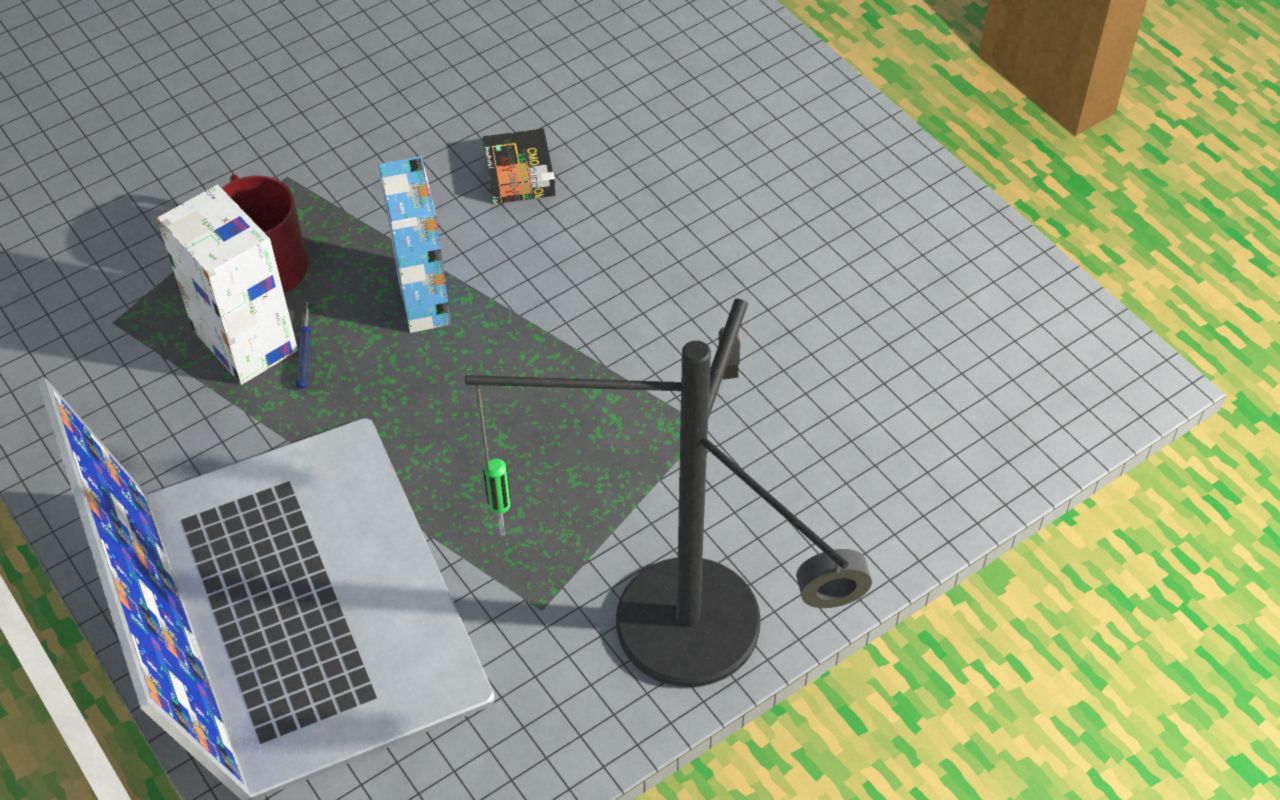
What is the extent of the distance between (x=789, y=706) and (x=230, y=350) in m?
1.179

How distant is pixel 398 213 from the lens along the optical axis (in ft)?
5.888

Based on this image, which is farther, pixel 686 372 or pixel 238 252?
pixel 238 252

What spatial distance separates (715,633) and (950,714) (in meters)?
1.096

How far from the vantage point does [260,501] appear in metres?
1.783

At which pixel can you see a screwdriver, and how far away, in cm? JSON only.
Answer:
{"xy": [497, 489], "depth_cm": 146.9}

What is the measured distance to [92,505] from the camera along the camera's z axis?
154.8 centimetres

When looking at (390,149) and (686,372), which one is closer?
(686,372)

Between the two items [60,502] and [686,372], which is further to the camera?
[60,502]

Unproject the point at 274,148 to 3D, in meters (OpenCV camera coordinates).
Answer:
(-0.422, -0.291, 2.093)

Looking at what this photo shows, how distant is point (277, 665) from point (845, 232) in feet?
2.574

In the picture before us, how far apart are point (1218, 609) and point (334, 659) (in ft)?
5.309

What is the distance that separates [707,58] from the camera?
217.9 cm

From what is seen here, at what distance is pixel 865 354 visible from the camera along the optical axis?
190.6 centimetres

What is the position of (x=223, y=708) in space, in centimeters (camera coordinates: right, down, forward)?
(-37.9, 28.1, 164.9)

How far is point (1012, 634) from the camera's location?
9.069 feet

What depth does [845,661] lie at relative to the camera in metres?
2.738

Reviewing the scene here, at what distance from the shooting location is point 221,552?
1.748m
